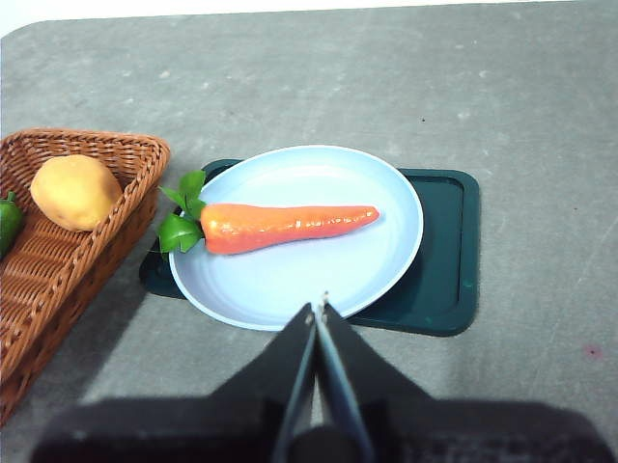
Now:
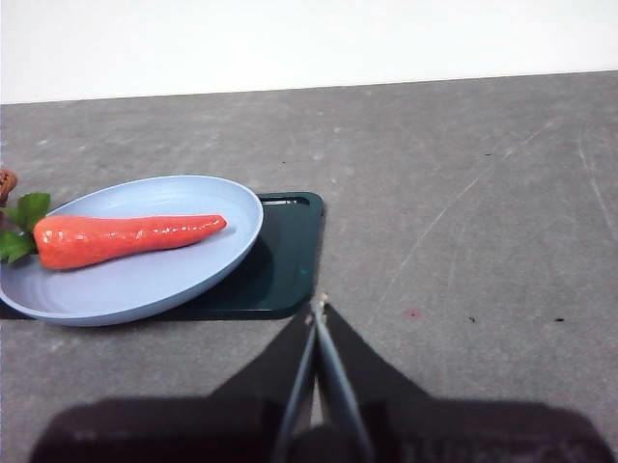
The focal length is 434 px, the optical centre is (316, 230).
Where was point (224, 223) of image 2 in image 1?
[377, 214]
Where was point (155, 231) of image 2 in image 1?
[312, 224]
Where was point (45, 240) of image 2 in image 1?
[212, 231]
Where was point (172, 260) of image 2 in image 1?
[326, 252]
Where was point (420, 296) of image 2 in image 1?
[600, 329]
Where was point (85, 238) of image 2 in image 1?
[247, 229]
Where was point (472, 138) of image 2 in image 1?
out of view
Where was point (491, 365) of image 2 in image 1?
out of view
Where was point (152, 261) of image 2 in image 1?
[306, 251]
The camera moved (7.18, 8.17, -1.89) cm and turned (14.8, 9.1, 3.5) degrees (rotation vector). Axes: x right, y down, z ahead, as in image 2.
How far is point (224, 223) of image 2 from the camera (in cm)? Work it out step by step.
Same point in image 1: (377, 214)
Lens distortion: small
With the camera's turn undone = (377, 214) rotated by (-14.8, -9.1, -3.5) degrees = (310, 326)
Shift in y = 326 − 223 = 103 px
Pixels from centre = 326 − 230 = 96 px
Depth = (focal length × move down − pixels from centre × move ahead) ÷ shift = (434 × 8.17 − 96 × (-1.89)) ÷ 103 = (3545.78 − (-181.44)) ÷ 103 = 3727.22 ÷ 103 = 36.2 cm
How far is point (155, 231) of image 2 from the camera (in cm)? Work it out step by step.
Same point in image 1: (312, 224)
Lens distortion: small
With the camera's turn undone = (312, 224) rotated by (-14.8, -9.1, -3.5) degrees = (244, 342)
Shift in y = 342 − 231 = 111 px
Pixels from centre = 342 − 230 = 112 px
Depth = (focal length × move down − pixels from centre × move ahead) ÷ shift = (434 × 8.17 − 112 × (-1.89)) ÷ 111 = (3545.78 − (-211.68)) ÷ 111 = 3757.46 ÷ 111 = 33.9 cm
